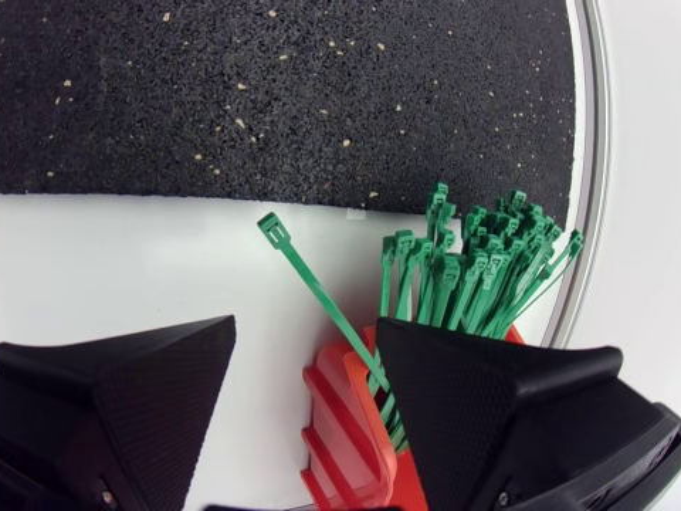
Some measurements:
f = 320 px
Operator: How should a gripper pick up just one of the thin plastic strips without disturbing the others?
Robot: Pinch the strip that leans apart from the bunch near its head, then pull it gently out along its length.
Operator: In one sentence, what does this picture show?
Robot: The picture shows a two-fingered black gripper close to a red container full of green zip ties on a white surface.
Operator: What distance is there between the red box at <346, 412> and the point at <250, 278>? Use cm. Just the number.
Robot: 10.3
Operator: Distance of the point at <135, 108> from the lens? Use cm. Just the number.
Robot: 12.8
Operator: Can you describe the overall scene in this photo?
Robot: A black gripper with two ridged fingers reaches over a white surface toward a red container packed with green cable ties. One tie leans away from the rest of the bunch. A dark speckled mat or floor lies along the top of the view, and a curved pale edge runs down the right side.
